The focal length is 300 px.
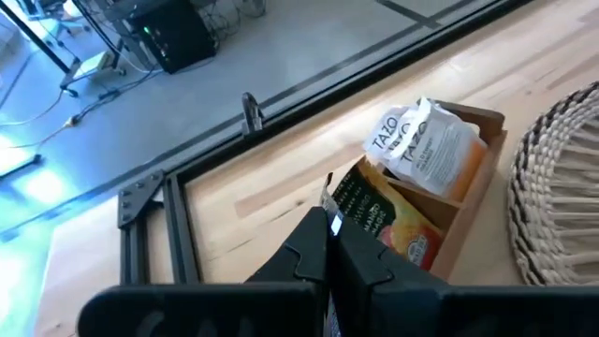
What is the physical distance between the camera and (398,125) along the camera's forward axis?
0.247 metres

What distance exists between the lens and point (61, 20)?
3.504 meters

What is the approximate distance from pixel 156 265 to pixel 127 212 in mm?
78

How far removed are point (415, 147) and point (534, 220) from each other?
0.372ft

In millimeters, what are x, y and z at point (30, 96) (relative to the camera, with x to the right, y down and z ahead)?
(-2738, -748, 3028)

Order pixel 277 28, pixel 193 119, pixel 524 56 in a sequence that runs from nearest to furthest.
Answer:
1. pixel 524 56
2. pixel 193 119
3. pixel 277 28

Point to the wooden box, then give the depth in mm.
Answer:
(472, 198), 218 mm

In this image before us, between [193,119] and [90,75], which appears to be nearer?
[193,119]

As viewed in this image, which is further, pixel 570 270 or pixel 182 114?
pixel 182 114

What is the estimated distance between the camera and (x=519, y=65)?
34.4 centimetres

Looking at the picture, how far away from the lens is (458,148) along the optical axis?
229mm

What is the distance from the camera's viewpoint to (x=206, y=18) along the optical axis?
8.801 feet

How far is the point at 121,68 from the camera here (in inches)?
112.08

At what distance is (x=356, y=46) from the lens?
6.593 ft

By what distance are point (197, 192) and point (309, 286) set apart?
35.2cm

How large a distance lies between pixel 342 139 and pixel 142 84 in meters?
2.699

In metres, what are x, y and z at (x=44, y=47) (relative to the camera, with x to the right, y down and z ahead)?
(-2.362, -1.136, 2.756)

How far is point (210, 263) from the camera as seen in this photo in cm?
29.7
